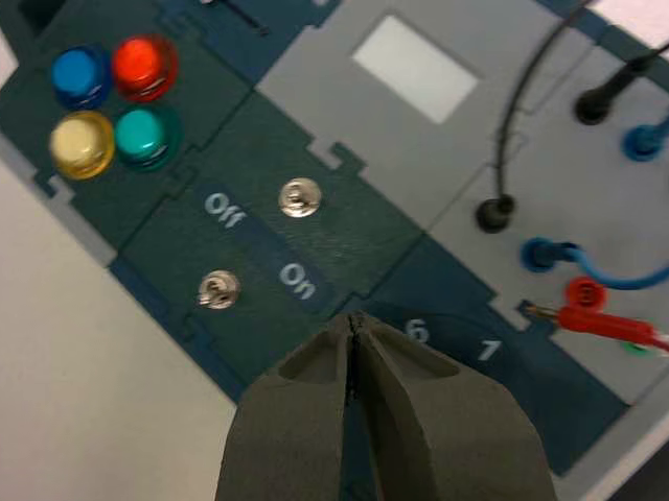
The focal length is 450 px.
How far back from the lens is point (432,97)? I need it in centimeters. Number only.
18
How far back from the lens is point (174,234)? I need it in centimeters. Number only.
20
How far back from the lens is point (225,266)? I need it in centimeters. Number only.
19
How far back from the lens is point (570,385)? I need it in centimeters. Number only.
17
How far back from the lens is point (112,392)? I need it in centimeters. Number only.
29
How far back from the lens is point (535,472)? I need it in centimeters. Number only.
7
